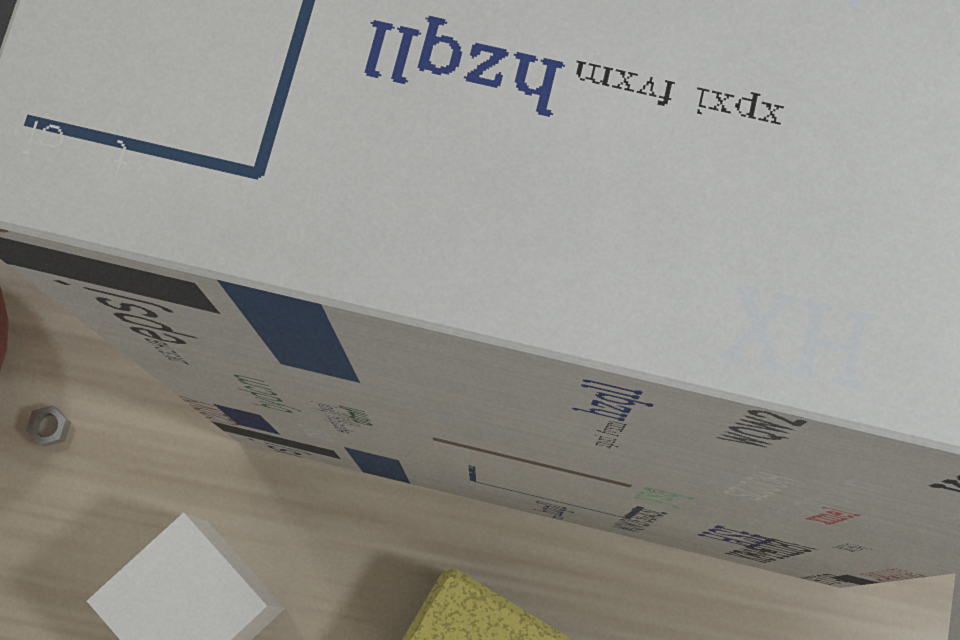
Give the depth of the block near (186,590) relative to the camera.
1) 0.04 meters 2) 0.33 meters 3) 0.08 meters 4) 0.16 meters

2

